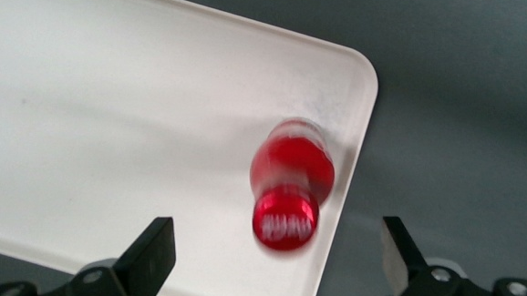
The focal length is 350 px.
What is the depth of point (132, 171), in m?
0.327
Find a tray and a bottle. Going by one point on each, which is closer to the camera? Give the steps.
Tray: pixel (142, 97), depth ~ 32.4 cm
Bottle: pixel (293, 168), depth ~ 20.4 cm
Comparison: 20.4 < 32.4
Closer: bottle
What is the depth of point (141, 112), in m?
0.324
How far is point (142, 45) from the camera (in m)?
0.322
